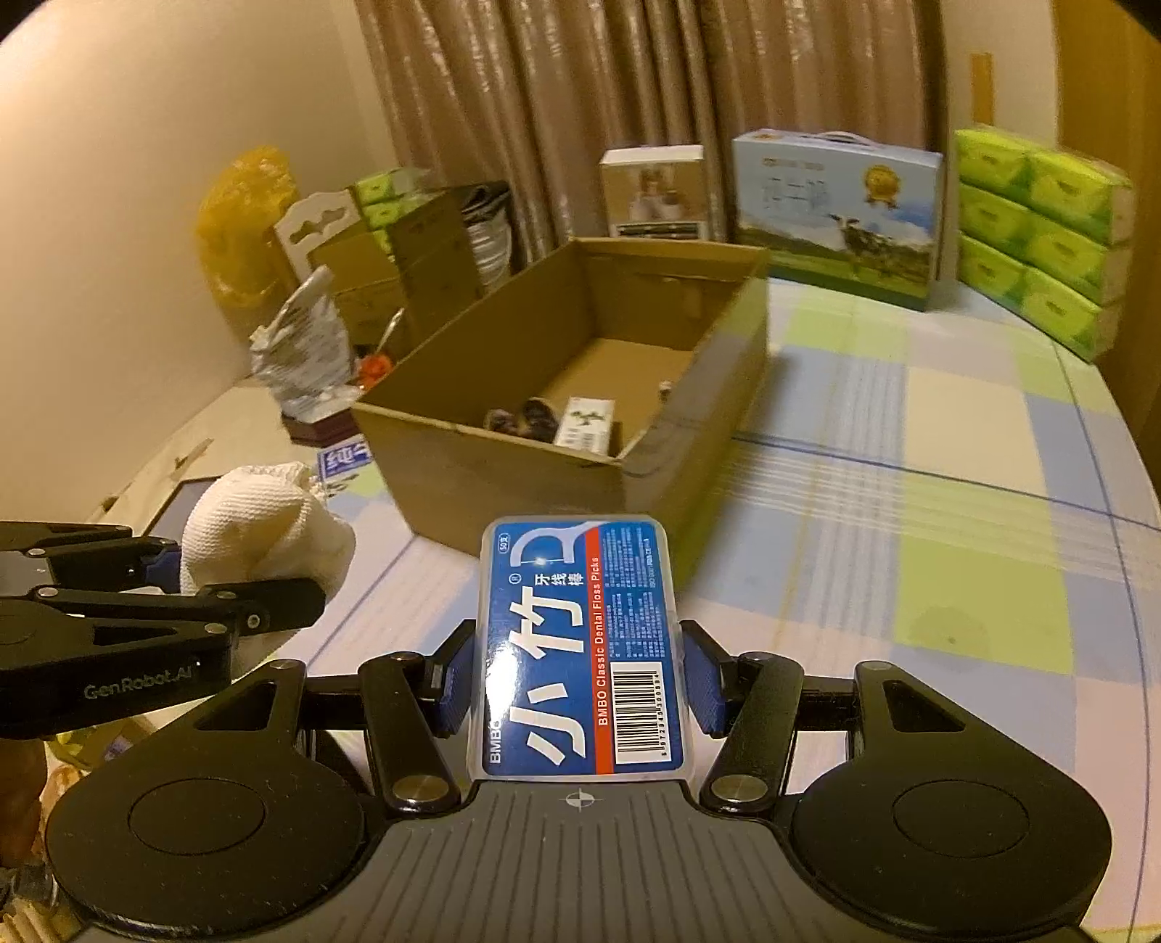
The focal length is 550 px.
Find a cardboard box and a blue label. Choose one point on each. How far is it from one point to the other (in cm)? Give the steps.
Cardboard box: at (844, 211), depth ≈ 55.5 cm
Blue label: at (578, 653), depth ≈ 12.1 cm
Gap in the image plane ≈ 52.4 cm
Depth gap = 55.5 - 12.1 = 43.4 cm
Straight-line distance = √(gap in the image plane² + depth gap²) = √(52.4² + 43.4²) = 68.0 cm
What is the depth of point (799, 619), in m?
0.324
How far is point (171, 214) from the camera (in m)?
1.096
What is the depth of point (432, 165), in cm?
170.1
